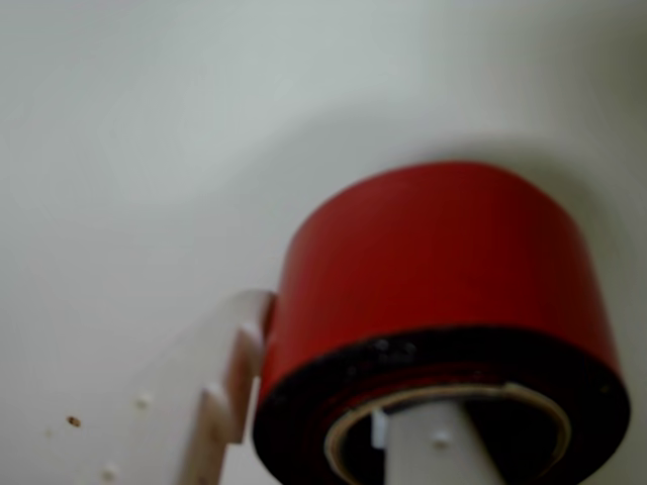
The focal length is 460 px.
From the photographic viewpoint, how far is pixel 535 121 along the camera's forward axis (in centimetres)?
13.0

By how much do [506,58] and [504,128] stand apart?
0.074 ft

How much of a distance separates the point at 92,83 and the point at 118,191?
0.041m

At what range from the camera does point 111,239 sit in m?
0.163

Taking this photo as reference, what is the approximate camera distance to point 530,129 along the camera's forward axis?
0.429ft

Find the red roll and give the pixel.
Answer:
(434, 273)

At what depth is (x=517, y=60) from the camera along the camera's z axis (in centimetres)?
12.3

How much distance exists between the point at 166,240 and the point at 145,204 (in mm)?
16

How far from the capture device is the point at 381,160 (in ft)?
0.456

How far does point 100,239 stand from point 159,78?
0.067m

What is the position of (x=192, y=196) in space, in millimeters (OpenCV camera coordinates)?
(-42, -11, 154)

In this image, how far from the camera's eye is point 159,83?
13.8cm

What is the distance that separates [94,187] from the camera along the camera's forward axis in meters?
0.154

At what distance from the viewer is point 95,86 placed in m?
0.139

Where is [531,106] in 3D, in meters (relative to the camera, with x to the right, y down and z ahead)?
(0.068, -0.038, 0.128)
